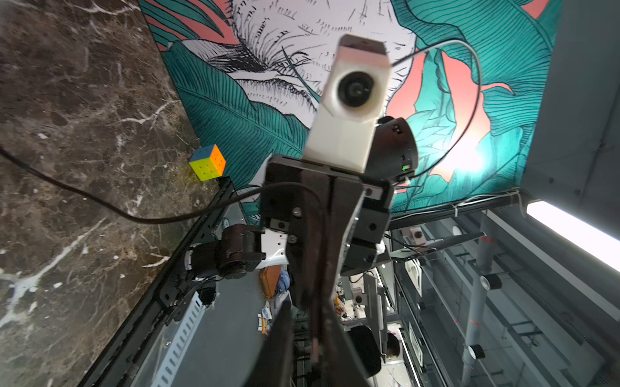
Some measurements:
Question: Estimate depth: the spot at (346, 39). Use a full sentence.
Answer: Relative to the camera, the spot at (346, 39) sits at a depth of 0.120 meters.

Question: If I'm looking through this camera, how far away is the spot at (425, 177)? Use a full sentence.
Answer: Seen from the camera, the spot at (425, 177) lies at a depth of 0.702 meters.

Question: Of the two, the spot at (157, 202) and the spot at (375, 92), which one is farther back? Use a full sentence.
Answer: Checking the spot at (157, 202) against the spot at (375, 92), the farther from the camera turns out to be the spot at (157, 202).

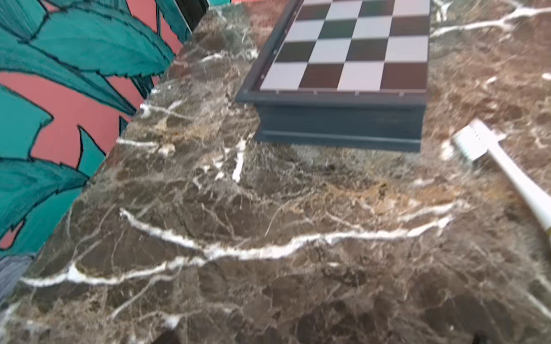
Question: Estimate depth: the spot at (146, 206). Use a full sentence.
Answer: Relative to the camera, the spot at (146, 206) sits at a depth of 0.232 meters.

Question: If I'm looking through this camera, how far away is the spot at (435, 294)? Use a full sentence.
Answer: Seen from the camera, the spot at (435, 294) lies at a depth of 0.131 meters.

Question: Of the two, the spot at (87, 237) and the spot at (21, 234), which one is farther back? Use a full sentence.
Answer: Checking the spot at (87, 237) against the spot at (21, 234), the farther from the camera turns out to be the spot at (21, 234).

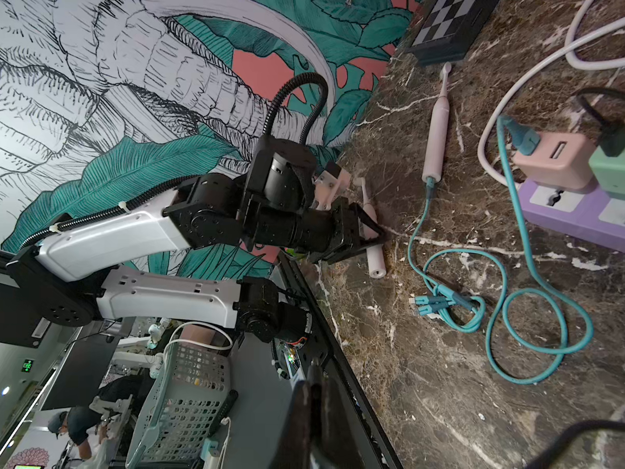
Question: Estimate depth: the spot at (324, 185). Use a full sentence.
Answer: Relative to the camera, the spot at (324, 185) sits at a depth of 0.416 meters.

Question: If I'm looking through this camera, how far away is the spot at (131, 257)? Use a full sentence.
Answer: Seen from the camera, the spot at (131, 257) lies at a depth of 0.321 meters.

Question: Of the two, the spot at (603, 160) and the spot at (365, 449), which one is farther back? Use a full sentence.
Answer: Checking the spot at (603, 160) against the spot at (365, 449), the farther from the camera turns out to be the spot at (365, 449).

